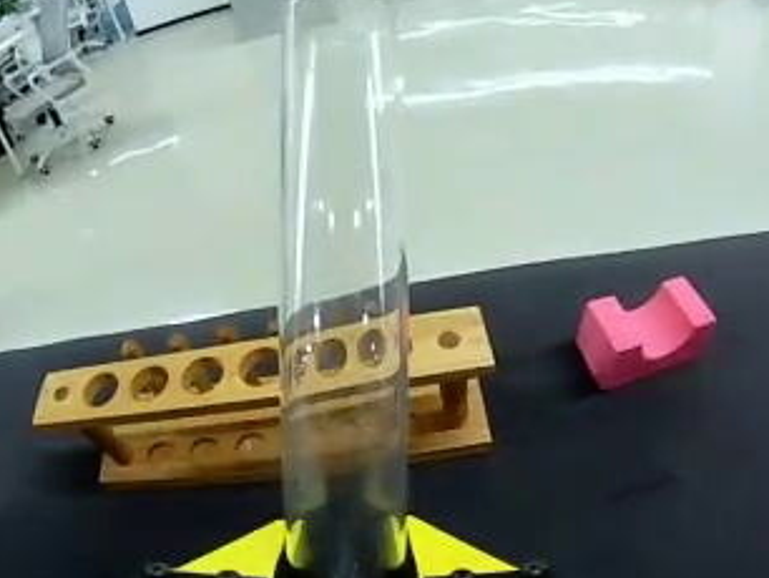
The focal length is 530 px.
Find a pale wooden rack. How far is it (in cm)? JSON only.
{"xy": [184, 413], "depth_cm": 23.8}
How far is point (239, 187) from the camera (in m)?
2.027
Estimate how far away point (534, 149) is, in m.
1.946
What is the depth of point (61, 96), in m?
2.366
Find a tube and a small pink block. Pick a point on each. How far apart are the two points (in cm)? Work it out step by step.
Tube: at (340, 312), depth ≈ 9.1 cm
Small pink block: at (627, 348), depth ≈ 27.3 cm
Gap across the image ≈ 15.3 cm
Depth gap = 27.3 - 9.1 = 18.2 cm
Straight-line distance = sqrt(gap across the image^2 + depth gap^2) = sqrt(15.3^2 + 18.2^2) = 23.8 cm
